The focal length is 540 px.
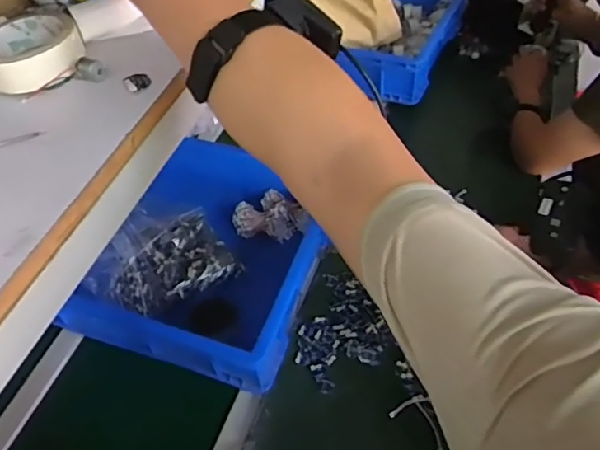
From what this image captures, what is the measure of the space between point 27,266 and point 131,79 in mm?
206

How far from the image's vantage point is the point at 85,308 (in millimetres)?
857

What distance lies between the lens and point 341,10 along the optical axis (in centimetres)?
122.9

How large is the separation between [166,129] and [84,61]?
99 millimetres

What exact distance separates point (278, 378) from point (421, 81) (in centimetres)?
74.3

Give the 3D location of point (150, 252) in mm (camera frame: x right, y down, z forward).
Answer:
(-268, 50, 950)

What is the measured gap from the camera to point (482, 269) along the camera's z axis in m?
0.29

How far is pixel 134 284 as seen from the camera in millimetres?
926

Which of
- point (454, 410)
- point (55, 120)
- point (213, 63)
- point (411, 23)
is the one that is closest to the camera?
point (454, 410)

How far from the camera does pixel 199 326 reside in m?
0.93

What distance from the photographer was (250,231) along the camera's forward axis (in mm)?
1034

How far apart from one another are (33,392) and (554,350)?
33.68 inches

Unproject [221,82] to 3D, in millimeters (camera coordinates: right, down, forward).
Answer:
(-55, -99, 371)

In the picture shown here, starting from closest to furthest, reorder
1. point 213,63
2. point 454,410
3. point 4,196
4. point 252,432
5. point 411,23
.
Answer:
point 454,410 < point 213,63 < point 4,196 < point 252,432 < point 411,23

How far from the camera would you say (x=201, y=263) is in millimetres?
952

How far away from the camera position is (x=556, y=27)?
1.34m

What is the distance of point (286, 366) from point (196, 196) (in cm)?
37.2

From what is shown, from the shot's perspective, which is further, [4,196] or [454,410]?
[4,196]

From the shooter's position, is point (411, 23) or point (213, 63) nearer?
point (213, 63)

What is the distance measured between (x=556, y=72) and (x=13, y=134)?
1345 mm

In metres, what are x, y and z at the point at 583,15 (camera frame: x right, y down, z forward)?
(0.627, -0.464, 1.219)

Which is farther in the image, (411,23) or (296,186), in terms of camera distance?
(411,23)

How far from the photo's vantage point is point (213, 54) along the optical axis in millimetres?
365
